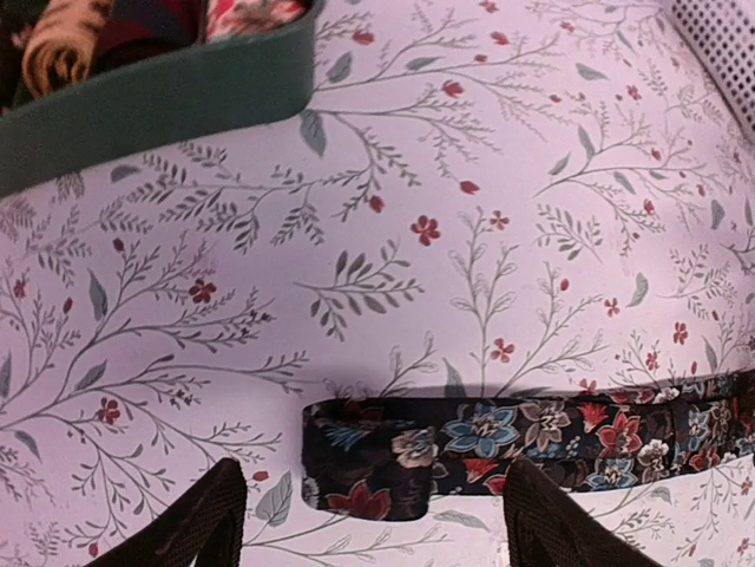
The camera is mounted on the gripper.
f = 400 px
Query: Is the small roll seen at [59, 56] to the gripper's left or to its right?
Result: left
Query: remaining gripper advance to the green tray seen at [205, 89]? Measure in centimeters. Roughly is fine.
Result: about 13 cm
Query: The green tray: left or right of the hand?
Result: left
Query: What advance is still needed to bring the fingertips level with the small roll seen at [59, 56]? Measure in centimeters. Roughly is fine.
Result: about 12 cm
Query: In the end effector frame, what up/down move lines me up with the green tray? Measure in centimeters. Roughly is fine.
Result: 10 cm up
